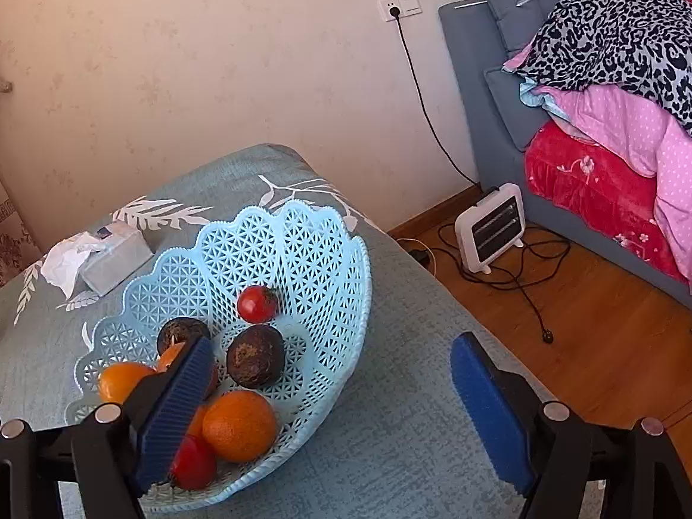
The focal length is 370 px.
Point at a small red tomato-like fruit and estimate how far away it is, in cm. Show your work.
Pixel: (258, 305)
Edge pixels: (236, 304), (278, 304)
Apparent span = 278 - 236 = 42 px
Real span: about 2.9 cm
Depth = focal length * real span / apparent span = 370 * 2.9 / 42 = 25.5 cm
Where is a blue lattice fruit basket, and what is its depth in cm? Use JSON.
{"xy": [301, 251], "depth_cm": 25.0}
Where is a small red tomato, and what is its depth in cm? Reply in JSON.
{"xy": [195, 461], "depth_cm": 13.8}
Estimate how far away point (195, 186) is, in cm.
55.1
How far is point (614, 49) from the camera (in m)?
0.706
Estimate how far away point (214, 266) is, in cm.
28.1
